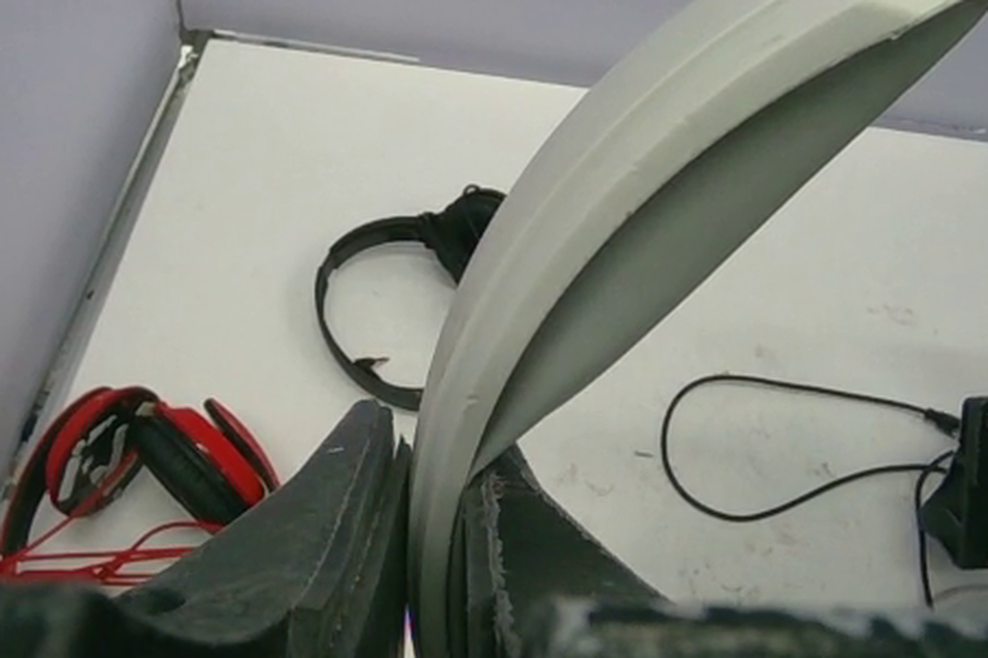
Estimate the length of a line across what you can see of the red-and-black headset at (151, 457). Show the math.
Physical size ≈ 13.6 cm
Opposite edges: (18, 477), (256, 442)
Size in pixels = sqrt((256 - 18)^2 + (477 - 442)^2) = 241 px
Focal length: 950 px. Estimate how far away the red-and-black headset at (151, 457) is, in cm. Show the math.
Depth = focal length * physical size / size in pixels = 950 * 13.6 / 241 = 53.6 cm
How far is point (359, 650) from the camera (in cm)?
8.2
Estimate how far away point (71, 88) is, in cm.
65.3
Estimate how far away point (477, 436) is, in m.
0.106
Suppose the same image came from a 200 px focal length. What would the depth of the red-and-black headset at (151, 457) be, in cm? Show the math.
Depth = focal length * physical size / size in pixels = 200 * 13.6 / 241 = 11.3 cm
